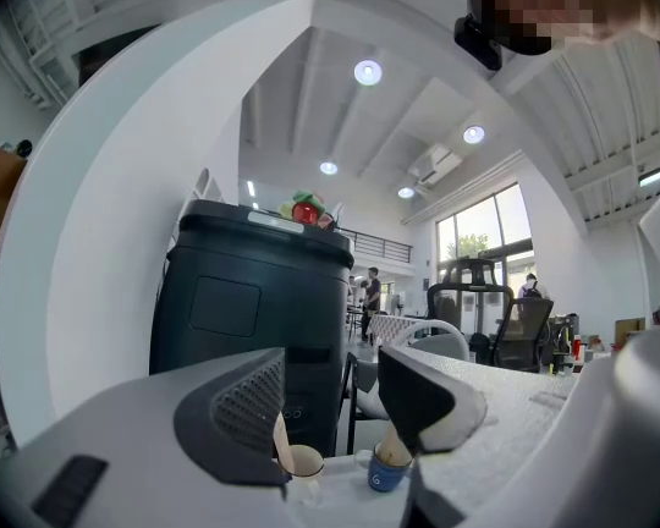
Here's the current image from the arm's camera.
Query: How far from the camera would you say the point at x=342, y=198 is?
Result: 6.16 metres.
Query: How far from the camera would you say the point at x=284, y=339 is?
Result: 0.42 metres.
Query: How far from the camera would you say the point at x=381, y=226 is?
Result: 6.56 metres.
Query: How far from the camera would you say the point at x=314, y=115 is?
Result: 4.26 metres.
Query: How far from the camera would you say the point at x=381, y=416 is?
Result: 0.60 metres.
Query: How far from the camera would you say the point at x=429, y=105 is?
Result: 3.21 metres.
